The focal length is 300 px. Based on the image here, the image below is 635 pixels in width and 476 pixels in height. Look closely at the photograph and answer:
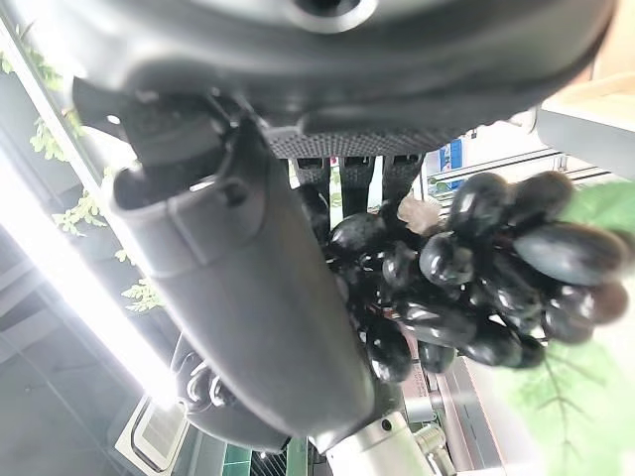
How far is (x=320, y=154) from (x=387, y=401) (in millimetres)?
150

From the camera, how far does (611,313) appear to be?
8.6 centimetres

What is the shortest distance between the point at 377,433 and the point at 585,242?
0.14 m

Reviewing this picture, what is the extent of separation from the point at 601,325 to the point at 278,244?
10.1 cm

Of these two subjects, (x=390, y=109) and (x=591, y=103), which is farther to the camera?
(x=591, y=103)

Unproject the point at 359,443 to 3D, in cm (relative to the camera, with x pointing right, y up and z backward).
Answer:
(2.5, -11.0, -16.5)

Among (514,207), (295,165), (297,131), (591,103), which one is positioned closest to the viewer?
(297,131)

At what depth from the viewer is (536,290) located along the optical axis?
0.10 metres

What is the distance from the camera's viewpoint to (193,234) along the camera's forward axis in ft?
0.20

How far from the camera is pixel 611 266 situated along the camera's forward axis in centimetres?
8.2

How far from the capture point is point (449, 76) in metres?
0.05

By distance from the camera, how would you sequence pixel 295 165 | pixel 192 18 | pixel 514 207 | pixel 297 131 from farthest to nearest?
pixel 295 165 → pixel 514 207 → pixel 297 131 → pixel 192 18

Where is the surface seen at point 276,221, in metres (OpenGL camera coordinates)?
(-0.009, 0.006, -0.067)

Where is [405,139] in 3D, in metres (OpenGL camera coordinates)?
(0.021, 0.025, -0.069)

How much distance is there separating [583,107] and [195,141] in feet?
1.70

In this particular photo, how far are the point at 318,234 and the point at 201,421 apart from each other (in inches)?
6.48

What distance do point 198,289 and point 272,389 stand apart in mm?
39

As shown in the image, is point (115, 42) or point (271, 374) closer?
point (115, 42)

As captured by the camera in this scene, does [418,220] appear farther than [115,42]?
Yes

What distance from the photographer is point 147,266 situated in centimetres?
6.5

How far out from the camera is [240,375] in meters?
0.08

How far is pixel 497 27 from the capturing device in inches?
1.63

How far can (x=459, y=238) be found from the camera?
10.2 cm
